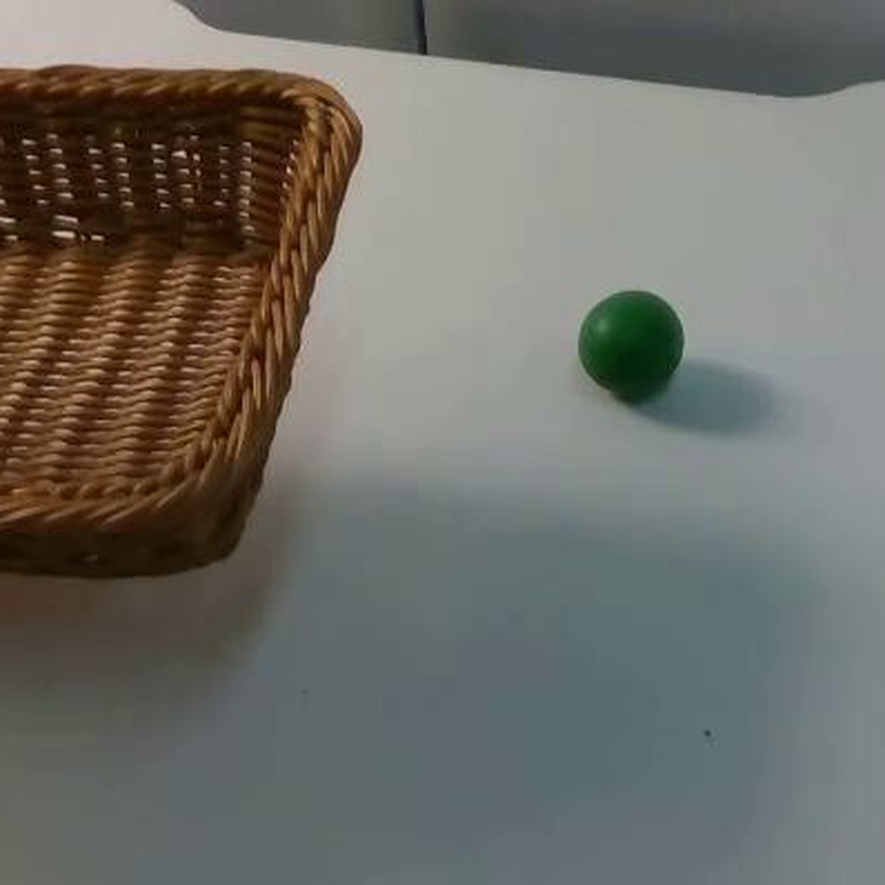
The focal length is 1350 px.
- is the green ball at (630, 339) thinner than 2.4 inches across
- Yes.
